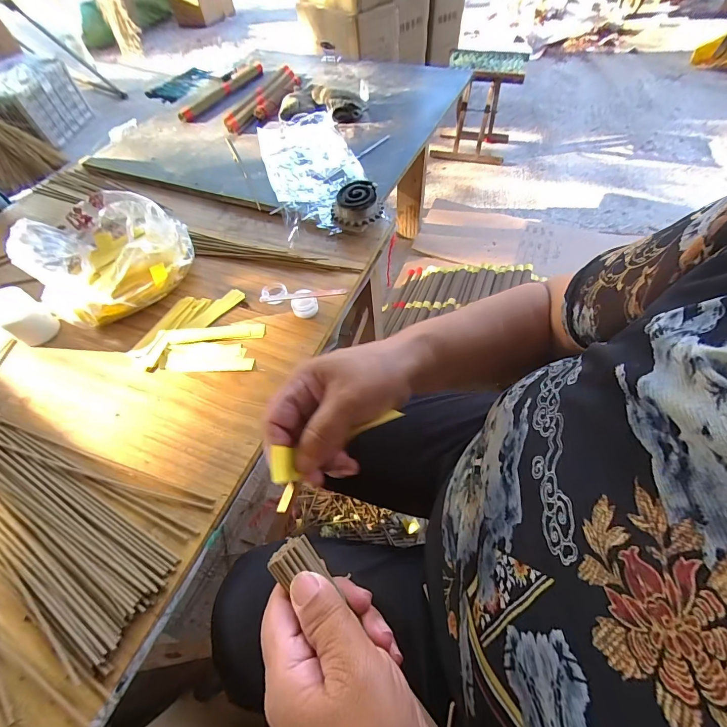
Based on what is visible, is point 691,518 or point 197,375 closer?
point 691,518

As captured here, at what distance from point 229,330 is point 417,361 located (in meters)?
0.345

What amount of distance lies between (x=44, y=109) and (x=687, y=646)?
9.065 ft

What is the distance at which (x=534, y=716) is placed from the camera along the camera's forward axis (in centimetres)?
15.4

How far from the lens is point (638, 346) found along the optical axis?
0.541 ft

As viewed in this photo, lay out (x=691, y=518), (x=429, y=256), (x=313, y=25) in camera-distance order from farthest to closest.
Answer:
(x=313, y=25)
(x=429, y=256)
(x=691, y=518)

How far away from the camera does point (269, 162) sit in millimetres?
666

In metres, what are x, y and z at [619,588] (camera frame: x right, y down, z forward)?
(0.101, 0.089, 0.136)

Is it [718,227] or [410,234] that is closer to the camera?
[718,227]

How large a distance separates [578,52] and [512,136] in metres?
1.025

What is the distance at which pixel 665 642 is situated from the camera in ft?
0.387

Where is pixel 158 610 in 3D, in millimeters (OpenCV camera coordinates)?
(-189, 229, 319)

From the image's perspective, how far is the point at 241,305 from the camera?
1.717 feet

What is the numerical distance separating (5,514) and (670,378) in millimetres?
577

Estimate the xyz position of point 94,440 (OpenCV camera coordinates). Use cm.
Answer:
(-32.2, 9.2, 41.4)

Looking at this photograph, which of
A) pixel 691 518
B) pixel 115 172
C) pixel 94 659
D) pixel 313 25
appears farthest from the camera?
pixel 313 25

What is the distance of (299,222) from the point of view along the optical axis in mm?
593

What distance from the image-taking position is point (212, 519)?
1.183 ft

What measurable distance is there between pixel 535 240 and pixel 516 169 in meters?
0.439

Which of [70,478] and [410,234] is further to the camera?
[410,234]

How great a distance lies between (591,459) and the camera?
172 millimetres

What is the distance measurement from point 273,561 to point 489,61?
1.680m

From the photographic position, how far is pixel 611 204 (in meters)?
1.238
